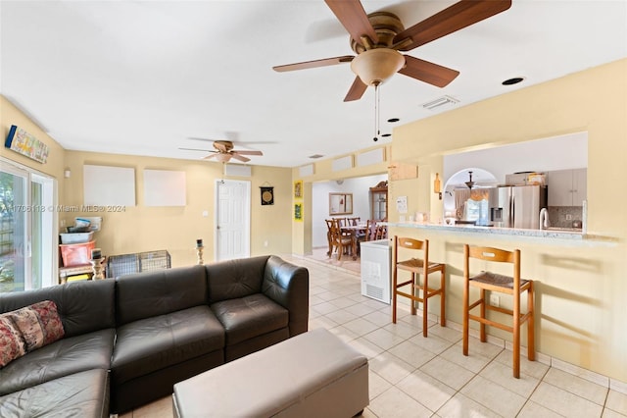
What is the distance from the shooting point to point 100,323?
204 cm

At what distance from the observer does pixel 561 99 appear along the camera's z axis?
81.8 inches

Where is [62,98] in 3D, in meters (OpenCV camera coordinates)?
(-2.42, -1.06, 2.44)

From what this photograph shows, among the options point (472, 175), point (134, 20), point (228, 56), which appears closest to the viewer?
point (134, 20)

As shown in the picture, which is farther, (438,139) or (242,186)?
(242,186)

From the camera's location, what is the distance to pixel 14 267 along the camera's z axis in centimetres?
297

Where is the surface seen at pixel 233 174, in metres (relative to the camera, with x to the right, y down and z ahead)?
(-1.89, -0.83, 6.03)

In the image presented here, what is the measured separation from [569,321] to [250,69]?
129 inches

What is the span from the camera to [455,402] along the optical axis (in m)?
1.79

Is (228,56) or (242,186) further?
(242,186)

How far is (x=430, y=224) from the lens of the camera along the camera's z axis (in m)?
3.08

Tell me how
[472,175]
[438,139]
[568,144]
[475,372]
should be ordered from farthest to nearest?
[472,175] → [568,144] → [438,139] → [475,372]

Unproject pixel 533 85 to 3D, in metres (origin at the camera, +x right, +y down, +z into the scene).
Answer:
(1.92, -1.07, 2.21)

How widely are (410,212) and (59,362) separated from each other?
350cm

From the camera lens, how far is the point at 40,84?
216 cm

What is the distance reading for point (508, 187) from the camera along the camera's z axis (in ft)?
15.9

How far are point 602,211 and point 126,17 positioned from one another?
343 cm

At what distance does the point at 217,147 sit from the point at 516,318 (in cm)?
401

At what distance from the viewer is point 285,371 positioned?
4.98ft

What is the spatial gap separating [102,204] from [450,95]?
229 inches

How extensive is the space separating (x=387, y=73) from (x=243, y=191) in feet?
17.6

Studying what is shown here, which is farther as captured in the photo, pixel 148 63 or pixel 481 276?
pixel 481 276

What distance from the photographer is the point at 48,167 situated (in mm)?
3627
